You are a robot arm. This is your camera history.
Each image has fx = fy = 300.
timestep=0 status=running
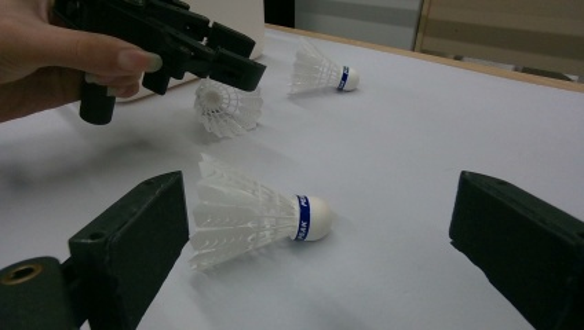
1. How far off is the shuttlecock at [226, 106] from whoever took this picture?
28.3 centimetres
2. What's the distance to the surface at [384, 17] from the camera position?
140.2 centimetres
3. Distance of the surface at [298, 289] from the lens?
15.5 centimetres
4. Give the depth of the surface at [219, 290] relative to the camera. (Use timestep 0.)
15.5 centimetres
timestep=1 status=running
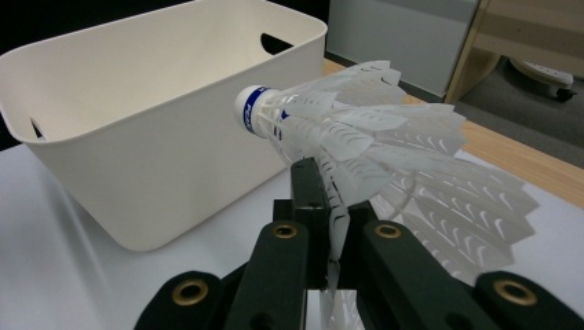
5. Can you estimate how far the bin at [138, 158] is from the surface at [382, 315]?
19.5 centimetres
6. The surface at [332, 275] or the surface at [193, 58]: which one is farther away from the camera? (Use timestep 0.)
the surface at [193, 58]
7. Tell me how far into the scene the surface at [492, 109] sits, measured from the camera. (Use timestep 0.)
29.9 centimetres
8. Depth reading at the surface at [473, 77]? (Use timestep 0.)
36.4 centimetres
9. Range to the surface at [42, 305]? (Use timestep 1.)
24.9 centimetres
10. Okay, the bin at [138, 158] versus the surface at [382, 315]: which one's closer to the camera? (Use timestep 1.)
the surface at [382, 315]
